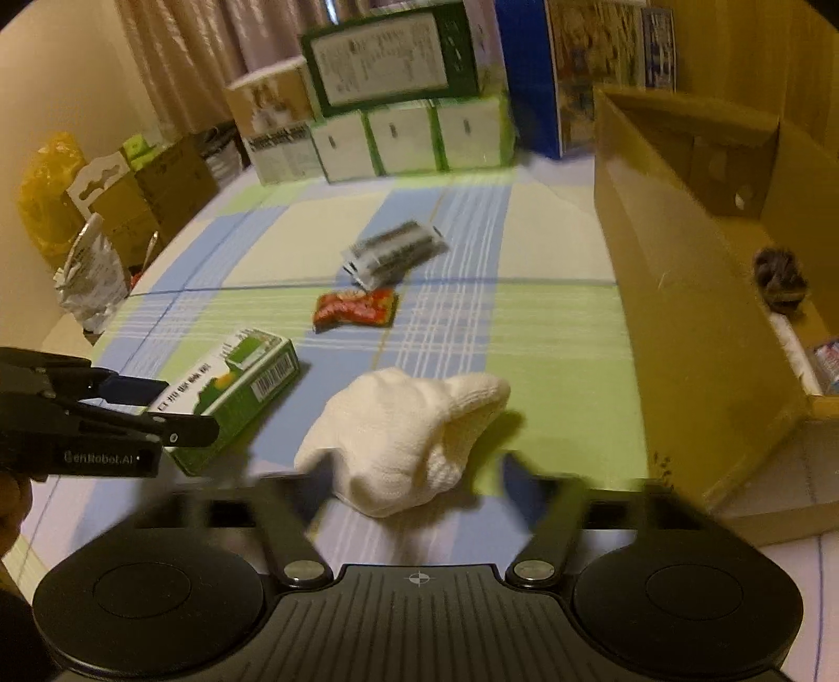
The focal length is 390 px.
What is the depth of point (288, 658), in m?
0.038
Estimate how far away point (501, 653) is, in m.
0.041
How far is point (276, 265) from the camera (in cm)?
38.7
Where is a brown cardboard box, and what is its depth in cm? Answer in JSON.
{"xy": [700, 183], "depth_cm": 28.5}
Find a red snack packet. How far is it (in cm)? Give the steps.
Pixel: (351, 306)
Edge pixels: (314, 312), (396, 305)
Span in the image = sqrt((396 - 314)^2 + (312 - 305)^2) = 82 px
True span ≈ 6.6 cm
Distance = focal length * true span / span in the image = 390 * 6.6 / 82 = 31.4 cm
